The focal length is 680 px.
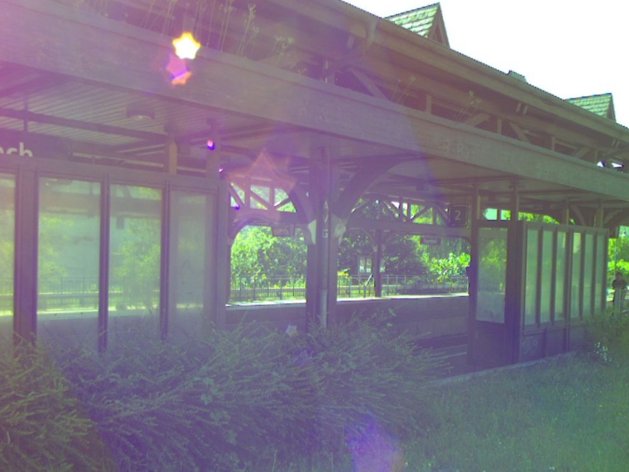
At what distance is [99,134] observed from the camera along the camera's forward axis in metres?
7.33

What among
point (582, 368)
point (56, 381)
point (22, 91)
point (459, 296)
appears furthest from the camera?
point (459, 296)

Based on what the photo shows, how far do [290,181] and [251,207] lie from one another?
53.3 ft

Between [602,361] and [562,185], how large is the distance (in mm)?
3083

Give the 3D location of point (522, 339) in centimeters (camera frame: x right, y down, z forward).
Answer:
(323, 156, 1082)

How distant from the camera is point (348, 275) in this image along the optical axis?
115ft

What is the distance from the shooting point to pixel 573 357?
10.6 metres

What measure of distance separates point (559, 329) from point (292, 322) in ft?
24.4

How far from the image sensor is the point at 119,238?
5367 mm

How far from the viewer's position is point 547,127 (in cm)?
1450

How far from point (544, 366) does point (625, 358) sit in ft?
5.92

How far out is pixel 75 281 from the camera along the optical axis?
5049mm

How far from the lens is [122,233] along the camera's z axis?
5381 millimetres

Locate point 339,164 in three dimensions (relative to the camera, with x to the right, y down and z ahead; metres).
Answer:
(0.33, -0.94, 9.40)

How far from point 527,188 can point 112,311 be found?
935 cm

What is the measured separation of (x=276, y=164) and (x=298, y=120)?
8.28 feet

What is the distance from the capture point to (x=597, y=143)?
54.5 feet

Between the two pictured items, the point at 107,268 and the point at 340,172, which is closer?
the point at 107,268

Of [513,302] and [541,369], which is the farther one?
[513,302]

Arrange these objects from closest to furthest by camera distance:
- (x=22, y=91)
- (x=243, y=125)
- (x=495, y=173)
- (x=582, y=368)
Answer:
(x=22, y=91)
(x=243, y=125)
(x=582, y=368)
(x=495, y=173)

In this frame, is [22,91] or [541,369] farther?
[541,369]

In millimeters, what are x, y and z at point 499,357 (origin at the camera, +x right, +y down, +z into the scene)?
(2939, 1884, 11058)

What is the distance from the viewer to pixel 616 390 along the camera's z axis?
25.4 ft
